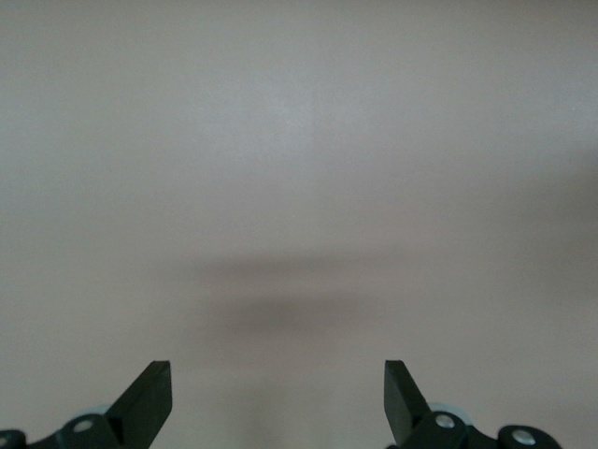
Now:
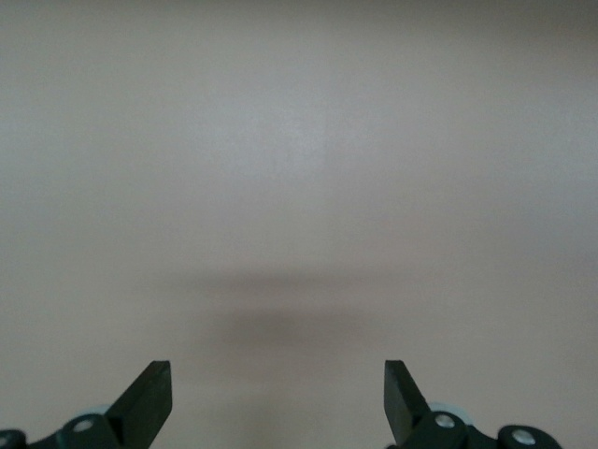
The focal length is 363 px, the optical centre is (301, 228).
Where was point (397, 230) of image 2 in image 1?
[392, 210]
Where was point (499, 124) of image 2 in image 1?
[498, 94]
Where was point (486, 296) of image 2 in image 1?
[486, 276]
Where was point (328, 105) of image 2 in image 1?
[315, 79]
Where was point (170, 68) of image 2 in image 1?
[146, 46]
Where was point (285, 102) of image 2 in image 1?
[269, 78]
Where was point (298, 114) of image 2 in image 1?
[283, 91]
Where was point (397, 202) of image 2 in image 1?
[391, 181]
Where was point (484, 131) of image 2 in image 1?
[482, 102]
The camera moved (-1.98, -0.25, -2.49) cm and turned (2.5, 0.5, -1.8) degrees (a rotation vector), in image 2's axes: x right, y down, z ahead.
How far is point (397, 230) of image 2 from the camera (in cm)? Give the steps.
Same point in image 1: (392, 210)
Lens distortion: small
With the camera's turn undone = (392, 210) rotated by (-2.5, -0.5, 1.8) degrees = (389, 229)
Shift in x = 389 - 397 = -8 px, too small to triangulate
Estimated depth ≈ 60.5 cm
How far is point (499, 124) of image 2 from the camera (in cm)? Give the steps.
Same point in image 1: (498, 94)
Lens distortion: small
With the camera's turn undone = (498, 94) rotated by (-2.5, -0.5, 1.8) degrees = (495, 118)
Shift in y = 118 - 124 = -6 px, too small to triangulate
Estimated depth ≈ 58.8 cm
